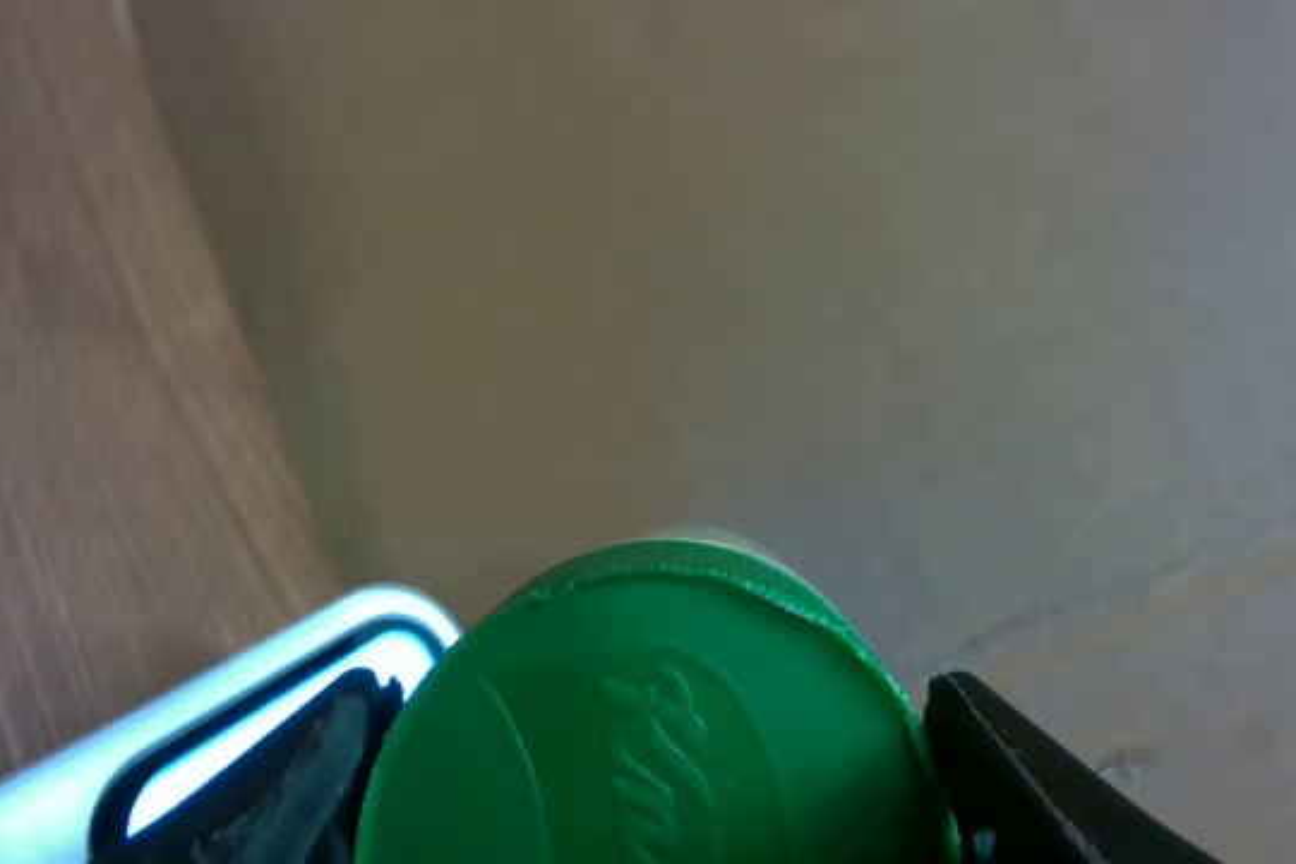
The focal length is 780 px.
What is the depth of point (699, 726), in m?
0.078
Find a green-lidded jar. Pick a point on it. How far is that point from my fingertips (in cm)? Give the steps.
Where the fingertips would meet: at (680, 715), depth: about 9.5 cm
Green-lidded jar: at (666, 718), depth: about 7.8 cm
Ahead = object depth - fingertip depth = 7.8 - 9.5 = -1.7 cm
Right of the fingertips: about -0.1 cm
Down from the fingertips: about -0.6 cm
Total distance = sqrt(ahead^2 + right^2 + down^2) = sqrt((-1.7)^2 + (-0.1)^2 + (-0.6)^2) = 1.8 cm
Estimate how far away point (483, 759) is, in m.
0.078
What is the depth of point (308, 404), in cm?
34.0
